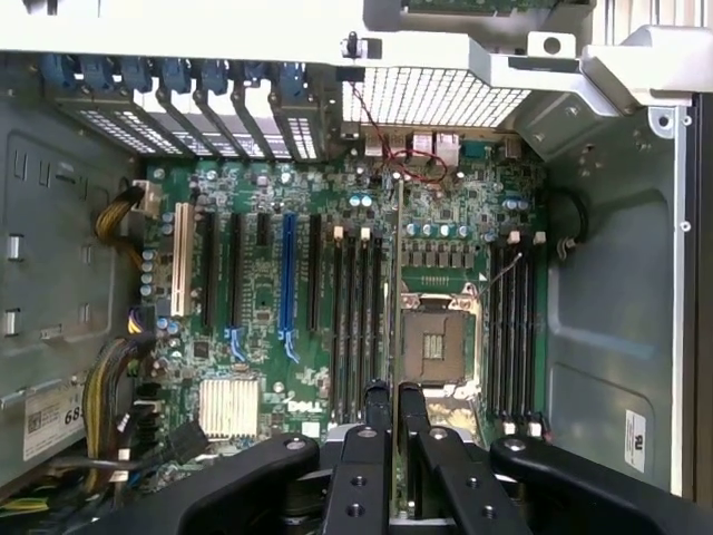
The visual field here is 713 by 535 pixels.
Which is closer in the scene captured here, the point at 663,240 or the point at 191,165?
the point at 663,240

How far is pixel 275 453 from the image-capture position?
0.098 metres

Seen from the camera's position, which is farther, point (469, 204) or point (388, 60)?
point (469, 204)

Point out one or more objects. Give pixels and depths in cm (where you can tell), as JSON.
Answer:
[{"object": "processor socket", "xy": [437, 340], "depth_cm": 34.8}, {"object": "ram", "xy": [400, 280]}]

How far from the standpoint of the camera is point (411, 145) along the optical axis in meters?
0.334

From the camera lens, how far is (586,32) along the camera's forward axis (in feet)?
1.236

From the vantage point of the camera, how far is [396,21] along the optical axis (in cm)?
36.1

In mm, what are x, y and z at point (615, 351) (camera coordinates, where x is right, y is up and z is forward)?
(157, -48, 263)

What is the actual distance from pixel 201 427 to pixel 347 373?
119 mm

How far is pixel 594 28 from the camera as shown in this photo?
37.8 cm

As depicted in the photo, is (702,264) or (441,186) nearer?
(702,264)

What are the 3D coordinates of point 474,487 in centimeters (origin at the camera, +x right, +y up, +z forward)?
(2.3, -4.1, 8.4)

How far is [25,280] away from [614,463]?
1.148ft

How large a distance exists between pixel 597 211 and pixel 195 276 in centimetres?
29.6

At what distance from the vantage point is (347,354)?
0.345 metres

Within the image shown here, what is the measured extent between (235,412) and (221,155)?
7.90 inches

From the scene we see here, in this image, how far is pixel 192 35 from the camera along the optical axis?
0.649 ft

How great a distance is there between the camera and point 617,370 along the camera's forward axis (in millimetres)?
261
